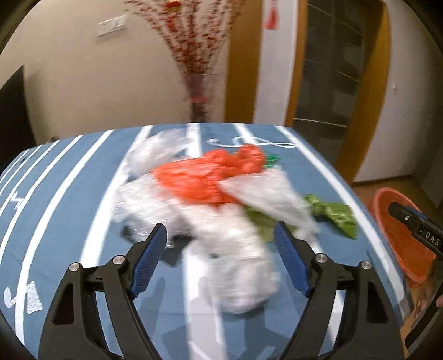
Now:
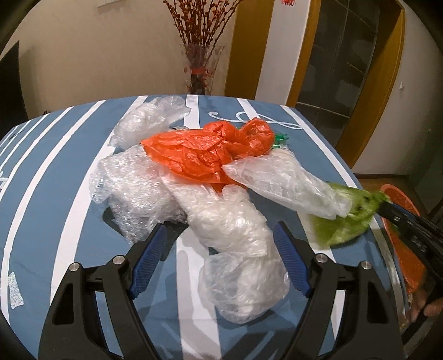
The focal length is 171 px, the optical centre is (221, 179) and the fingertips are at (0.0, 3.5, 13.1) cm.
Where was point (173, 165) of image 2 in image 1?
[179, 190]
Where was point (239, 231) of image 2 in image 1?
[235, 239]
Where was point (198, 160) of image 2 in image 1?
[200, 184]
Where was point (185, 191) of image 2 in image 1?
[190, 210]
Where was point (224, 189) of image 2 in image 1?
[222, 206]
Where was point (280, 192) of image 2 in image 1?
[266, 204]
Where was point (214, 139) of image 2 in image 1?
[211, 166]
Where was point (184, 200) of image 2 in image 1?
[189, 217]
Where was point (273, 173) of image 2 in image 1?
[260, 188]
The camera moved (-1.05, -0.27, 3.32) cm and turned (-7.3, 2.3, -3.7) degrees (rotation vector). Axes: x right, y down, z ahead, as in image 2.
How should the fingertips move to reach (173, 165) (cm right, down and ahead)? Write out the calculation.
Match in image 1: (179, 190)
Lens distortion: small
Corrected for the turn = (179, 190) rotated by (7.3, -2.3, 3.7) degrees = (172, 165)
Disparity in x = 172 - 173 = -1 px, too small to triangulate
Estimated depth: about 14.6 cm
Right of the camera = (x - centre x) * depth / focal length = (173 - 221) * 14.6 / 171 = -4.1 cm
Down from the camera = (y - centre y) * depth / focal length = (165 - 179) * 14.6 / 171 = -1.2 cm
From the fingertips = (right, down, depth) - fingertips = (-4.1, -1.2, 14.6) - (0.0, 3.5, 13.1) = (-4.1, -4.7, 1.5) cm
Would the fingertips close on that exact spot? no
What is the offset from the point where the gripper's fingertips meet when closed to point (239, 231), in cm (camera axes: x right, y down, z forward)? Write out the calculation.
Match in image 1: (235, 239)
Lens distortion: small
Corrected for the turn = (235, 239) rotated by (7.3, -2.3, 3.7) degrees = (225, 216)
Disparity in y = 216 - 231 = -15 px
Pixels from centre = 216 - 179 = 37 px
Depth = (focal length * move down - pixels from centre * move ahead) / disparity = (171 * (-0.27) - 37 * 3.32) / (-15) = (-46.17 - 122.84) / (-15) = -169.01 / (-15) = 11.3 cm
Right of the camera = (x - centre x) * depth / focal length = (239 - 221) * 11.3 / 171 = 1.2 cm
Down from the camera = (y - centre y) * depth / focal length = (231 - 179) * 11.3 / 171 = 3.4 cm
From the fingertips = (right, down, depth) - fingertips = (1.2, 3.4, 11.3) - (0.0, 3.5, 13.1) = (1.2, -0.1, -1.8) cm
Would the fingertips close on that exact spot? yes
